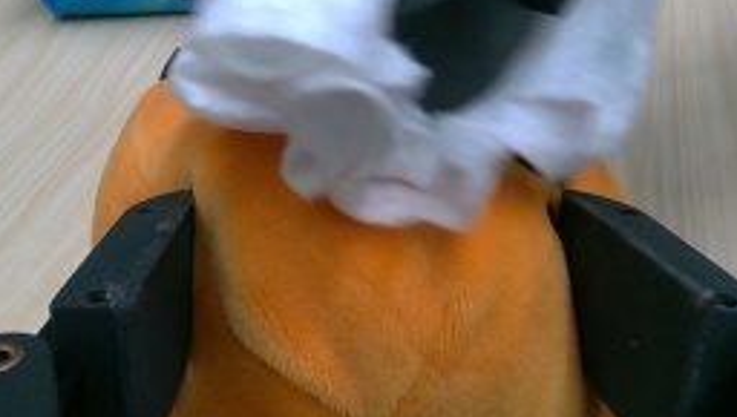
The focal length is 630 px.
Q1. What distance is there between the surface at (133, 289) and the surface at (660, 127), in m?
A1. Around 0.249 meters

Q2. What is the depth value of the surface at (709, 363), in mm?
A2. Around 69 millimeters

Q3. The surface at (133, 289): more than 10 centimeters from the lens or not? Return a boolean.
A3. False

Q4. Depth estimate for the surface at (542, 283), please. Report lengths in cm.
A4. Around 8.5 centimeters

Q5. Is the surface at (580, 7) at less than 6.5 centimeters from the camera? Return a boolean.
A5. False

